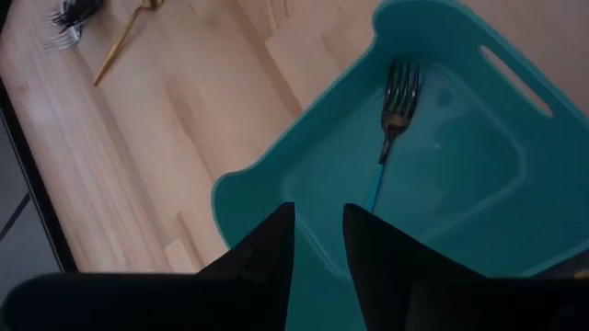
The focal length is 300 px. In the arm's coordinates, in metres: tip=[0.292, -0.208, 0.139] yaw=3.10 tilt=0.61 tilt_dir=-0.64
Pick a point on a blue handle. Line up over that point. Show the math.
Blue handle: pixel (375, 184)
Going straight down, the gripper lands at: (402, 189)
Error right in the image ≈ -0.020 m
Error up in the image ≈ 0.003 m
Image right, in the arm's axes = (cos(yaw), sin(yaw)) = (cos(3.10), sin(3.10)) = (-0.999, 0.042)
Image up, in the arm's axes = (-sin(yaw), cos(yaw)) = (-0.042, -0.999)
Move = error right * image right + error up * image up = -0.020 * (-0.999, 0.042) + 0.003 * (-0.042, -0.999) = (0.020, -0.004) m
Goal = tip + move = (0.292, -0.208) + (0.020, -0.004) = (0.312, -0.212) m
Distance to move = sqrt(0.020^2 + (-0.004)^2) = 0.02040 m
Already lined up (within 0.02 m)? 0.02040 >= 0.02, so no
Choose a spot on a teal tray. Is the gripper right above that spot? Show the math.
Teal tray: pixel (479, 64)
Going straight down, the gripper lands at: (402, 189)
Error right in the image ≈ 0.051 m
Error up in the image ≈ 0.078 m
Image right, in the arm's axes = (cos(yaw), sin(yaw)) = (cos(3.10), sin(3.10)) = (-0.999, 0.042)
Image up, in the arm's axes = (-sin(yaw), cos(yaw)) = (-0.042, -0.999)
Move = error right * image right + error up * image up = 0.051 * (-0.999, 0.042) + 0.078 * (-0.042, -0.999) = (-0.054, -0.076) m
Goal = tip + move = (0.292, -0.208) + (-0.054, -0.076) = (0.238, -0.284) m
Distance to move = sqrt((-0.054)^2 + (-0.076)^2) = 0.093 m
Lined up (within 0.02 m)? 0.093 >= 0.02, so no
